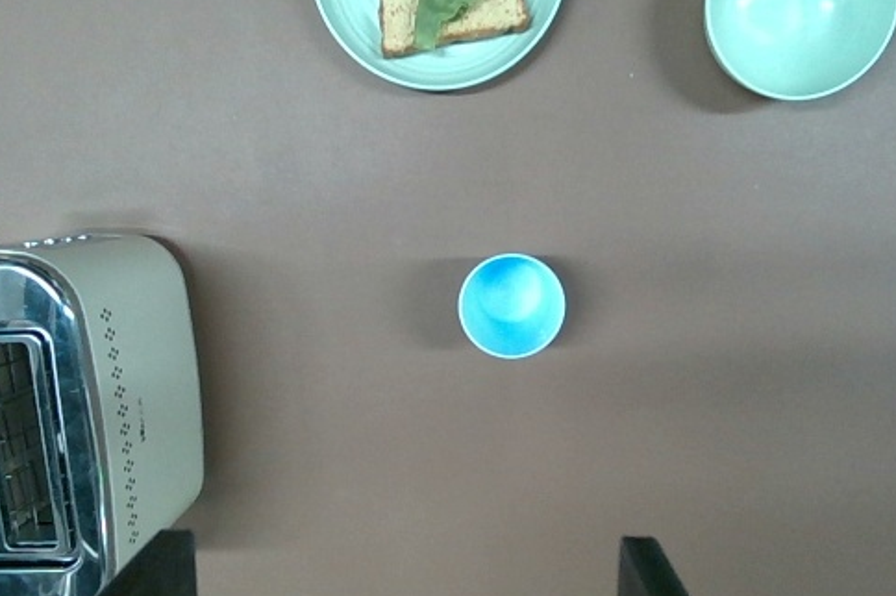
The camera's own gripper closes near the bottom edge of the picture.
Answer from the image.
In end-effector coordinates, the vertical delta from the gripper's pointing axis to the light-blue cup at <511, 306> is two centimetres up.
In the photo, the light-blue cup at <511, 306> is found to the right of the gripper.
The side of the gripper that the toaster is on is the left.
Seen from the camera, the light-blue cup at <511, 306> lies at a depth of sixty centimetres.
Counting only the direction the gripper points, the toaster is ahead of the jaw tips by twenty-eight centimetres.
Relative to where the jaws point in the wrist view, the toaster is two centimetres up.
